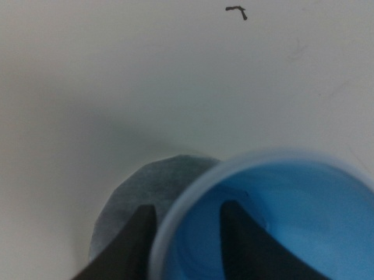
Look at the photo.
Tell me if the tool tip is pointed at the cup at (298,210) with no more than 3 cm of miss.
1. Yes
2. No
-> 2.
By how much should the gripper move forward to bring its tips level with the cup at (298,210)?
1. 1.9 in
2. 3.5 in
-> 1.
